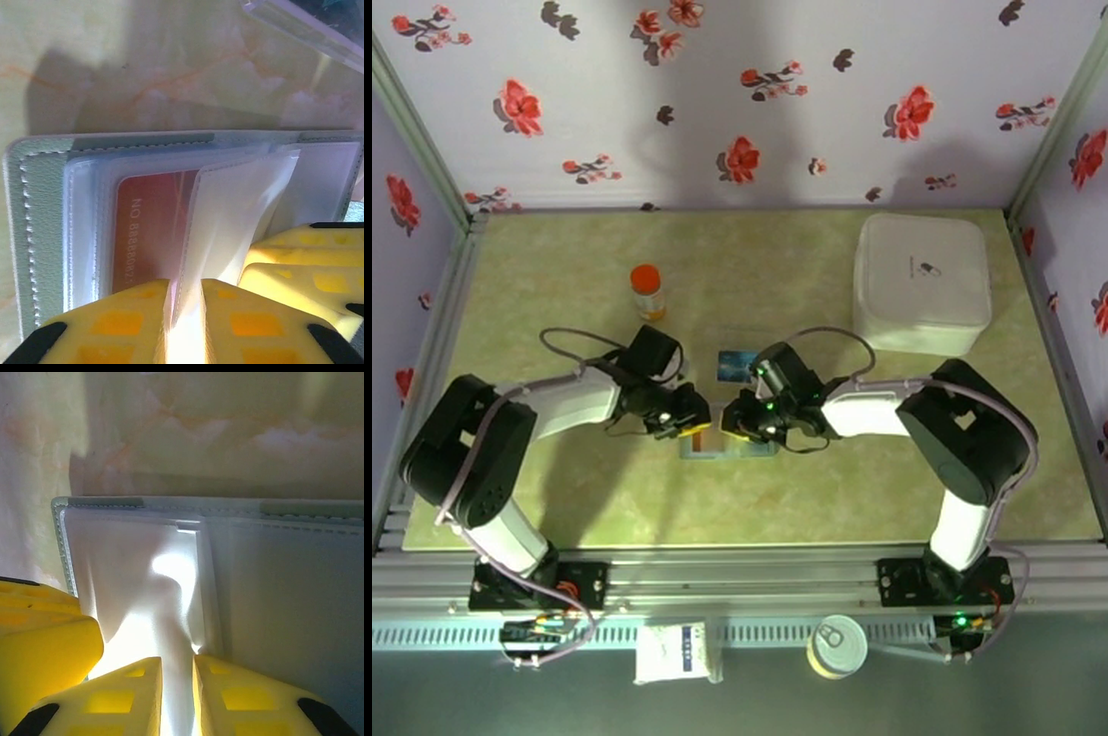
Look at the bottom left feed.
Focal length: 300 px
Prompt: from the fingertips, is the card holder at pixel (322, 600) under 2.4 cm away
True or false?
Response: False.

